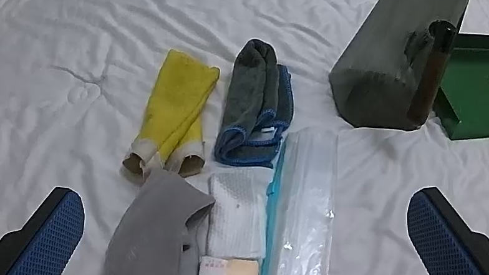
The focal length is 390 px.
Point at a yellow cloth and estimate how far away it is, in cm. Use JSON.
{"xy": [175, 113], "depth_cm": 41.8}
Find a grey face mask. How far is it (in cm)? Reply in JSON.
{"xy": [154, 237], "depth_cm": 30.0}
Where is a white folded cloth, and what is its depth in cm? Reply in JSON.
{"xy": [236, 212], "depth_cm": 34.9}
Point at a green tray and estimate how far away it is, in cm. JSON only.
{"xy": [488, 91], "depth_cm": 50.0}
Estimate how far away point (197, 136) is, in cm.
40.9
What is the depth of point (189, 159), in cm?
39.1
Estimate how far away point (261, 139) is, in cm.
41.3
